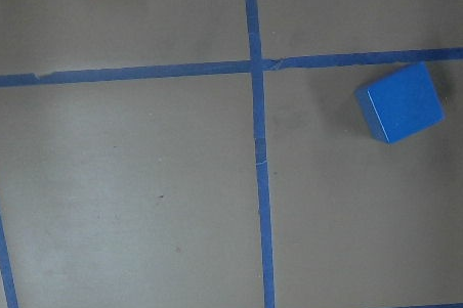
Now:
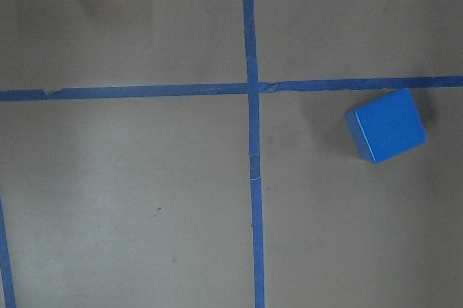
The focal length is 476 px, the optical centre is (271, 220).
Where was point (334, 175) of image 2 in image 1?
[344, 157]
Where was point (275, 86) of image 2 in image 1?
[279, 63]
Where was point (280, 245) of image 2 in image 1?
[288, 231]
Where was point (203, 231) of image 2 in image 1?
[208, 219]
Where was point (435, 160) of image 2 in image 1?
[452, 138]
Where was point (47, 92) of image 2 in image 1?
[38, 76]
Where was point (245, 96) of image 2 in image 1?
[248, 75]
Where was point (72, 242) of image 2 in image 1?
[71, 233]
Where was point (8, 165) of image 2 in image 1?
[1, 155]
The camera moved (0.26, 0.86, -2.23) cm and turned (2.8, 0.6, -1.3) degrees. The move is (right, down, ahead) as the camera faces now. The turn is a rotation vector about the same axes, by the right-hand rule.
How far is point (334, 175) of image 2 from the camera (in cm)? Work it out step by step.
In image 1: (344, 157)
Lens distortion: small
Without the rotation = (344, 157) rotated by (-2.8, -0.6, 1.3) degrees = (340, 182)
Shift in y = 182 - 175 = 7 px, too small to triangulate
Depth by eye ~ 45.6 cm
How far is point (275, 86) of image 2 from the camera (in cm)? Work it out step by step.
In image 1: (279, 63)
Lens distortion: small
Without the rotation = (279, 63) rotated by (-2.8, -0.6, 1.3) degrees = (277, 89)
Shift in y = 89 - 86 = 3 px, too small to triangulate
Depth by eye ~ 43.8 cm
